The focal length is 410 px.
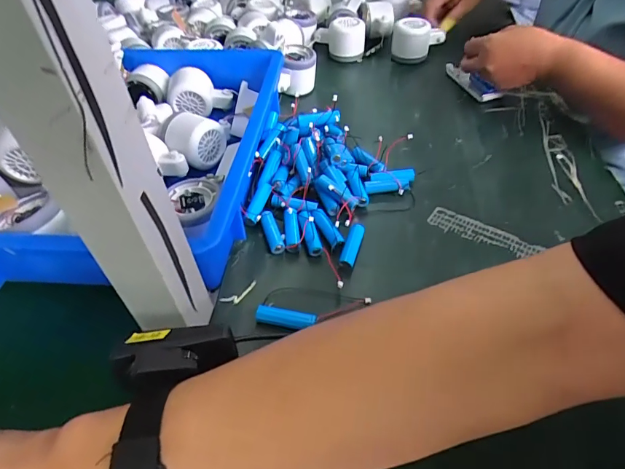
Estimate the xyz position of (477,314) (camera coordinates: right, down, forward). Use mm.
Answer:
(81, 39, 202)

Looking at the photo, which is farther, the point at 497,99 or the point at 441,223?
the point at 497,99

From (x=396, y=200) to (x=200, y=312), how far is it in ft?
0.80

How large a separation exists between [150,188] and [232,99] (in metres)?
0.38

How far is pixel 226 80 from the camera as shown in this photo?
60.3cm

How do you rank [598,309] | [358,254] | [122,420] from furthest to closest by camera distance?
[358,254]
[122,420]
[598,309]

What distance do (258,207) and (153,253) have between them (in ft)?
0.62

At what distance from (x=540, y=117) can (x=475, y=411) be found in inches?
18.93

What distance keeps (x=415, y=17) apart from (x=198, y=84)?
35.5 centimetres

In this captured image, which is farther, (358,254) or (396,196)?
(396,196)

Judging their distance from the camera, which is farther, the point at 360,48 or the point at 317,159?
the point at 360,48

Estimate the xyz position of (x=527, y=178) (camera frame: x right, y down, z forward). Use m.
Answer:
(0.244, -0.064, 0.469)

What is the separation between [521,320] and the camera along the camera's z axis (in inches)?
7.65

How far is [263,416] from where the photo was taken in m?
0.20

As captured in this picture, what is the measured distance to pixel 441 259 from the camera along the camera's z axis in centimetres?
38.9

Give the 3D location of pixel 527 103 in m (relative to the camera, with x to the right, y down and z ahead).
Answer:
(0.300, -0.183, 0.575)

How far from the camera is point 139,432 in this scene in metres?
0.20

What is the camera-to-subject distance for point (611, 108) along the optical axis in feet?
1.68

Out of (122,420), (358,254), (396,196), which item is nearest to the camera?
(122,420)

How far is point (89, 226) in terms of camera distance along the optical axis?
0.23m

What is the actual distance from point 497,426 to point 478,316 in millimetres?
57

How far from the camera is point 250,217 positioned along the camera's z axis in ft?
1.31

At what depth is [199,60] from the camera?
0.59 metres
